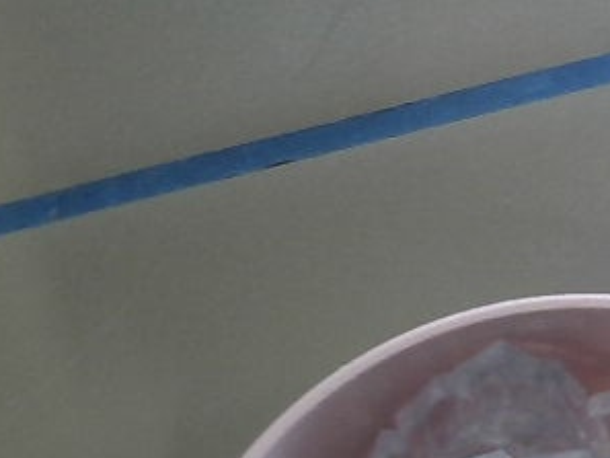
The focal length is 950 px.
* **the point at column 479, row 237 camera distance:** 316 millimetres.
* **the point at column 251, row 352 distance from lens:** 320 millimetres.
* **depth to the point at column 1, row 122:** 343 millimetres.
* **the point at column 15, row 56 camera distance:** 346 millimetres.
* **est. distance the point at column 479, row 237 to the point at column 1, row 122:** 167 millimetres.
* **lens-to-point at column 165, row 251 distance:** 329 millimetres.
